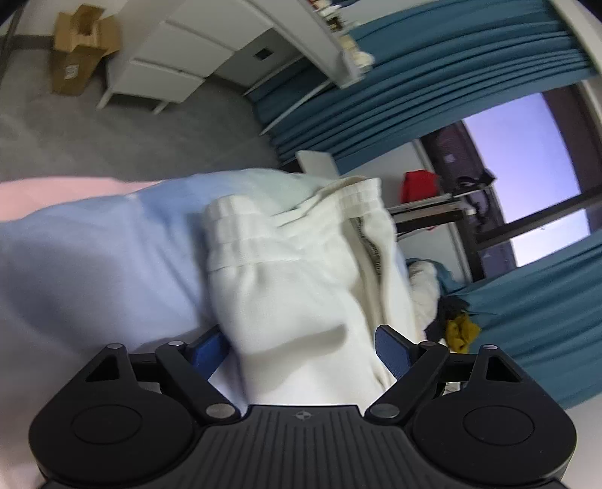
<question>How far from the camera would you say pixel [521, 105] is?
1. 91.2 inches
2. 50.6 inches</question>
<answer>2. 50.6 inches</answer>
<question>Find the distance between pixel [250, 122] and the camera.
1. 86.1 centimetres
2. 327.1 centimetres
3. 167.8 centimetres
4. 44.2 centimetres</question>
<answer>3. 167.8 centimetres</answer>
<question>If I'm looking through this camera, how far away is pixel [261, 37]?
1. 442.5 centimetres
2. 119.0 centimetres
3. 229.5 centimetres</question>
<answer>2. 119.0 centimetres</answer>
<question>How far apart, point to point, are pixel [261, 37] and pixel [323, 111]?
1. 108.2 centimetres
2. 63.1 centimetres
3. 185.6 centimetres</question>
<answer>2. 63.1 centimetres</answer>
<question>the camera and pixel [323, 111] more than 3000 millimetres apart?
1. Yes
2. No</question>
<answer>2. No</answer>
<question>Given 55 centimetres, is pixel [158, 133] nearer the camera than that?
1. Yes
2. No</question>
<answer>2. No</answer>
